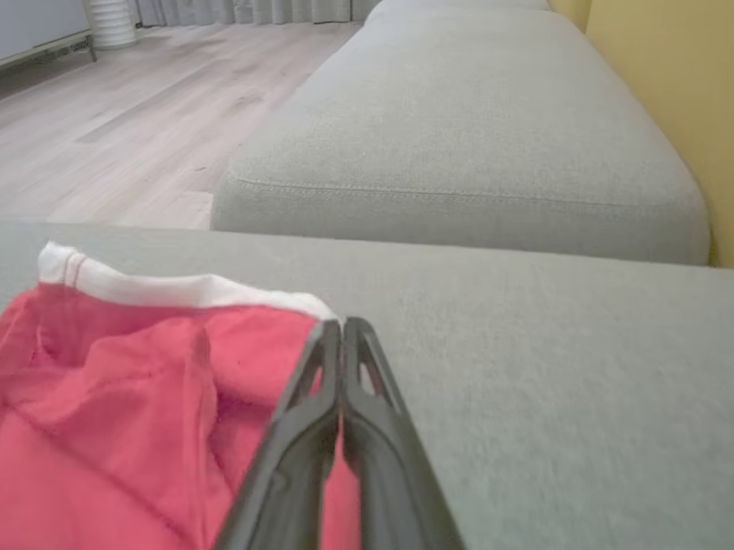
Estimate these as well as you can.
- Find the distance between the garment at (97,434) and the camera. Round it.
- Approximately 16 cm
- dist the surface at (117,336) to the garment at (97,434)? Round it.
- Approximately 4 cm
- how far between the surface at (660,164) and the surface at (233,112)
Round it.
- Approximately 165 cm
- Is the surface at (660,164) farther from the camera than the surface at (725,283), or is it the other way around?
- The surface at (660,164)
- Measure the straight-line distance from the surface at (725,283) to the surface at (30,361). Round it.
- Approximately 40 cm
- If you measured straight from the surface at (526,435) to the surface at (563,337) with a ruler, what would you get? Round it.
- Approximately 8 cm
